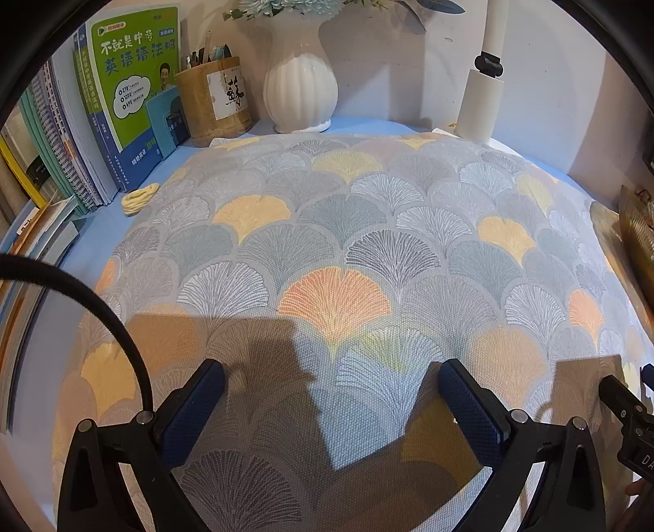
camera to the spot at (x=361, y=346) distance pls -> 11.8 centimeters.
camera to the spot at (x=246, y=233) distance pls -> 16.0 centimeters.
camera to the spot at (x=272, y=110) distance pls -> 24.6 centimeters.
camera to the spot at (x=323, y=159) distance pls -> 21.0 centimeters.
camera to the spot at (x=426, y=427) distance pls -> 9.5 centimeters.
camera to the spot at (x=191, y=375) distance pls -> 10.8 centimeters.
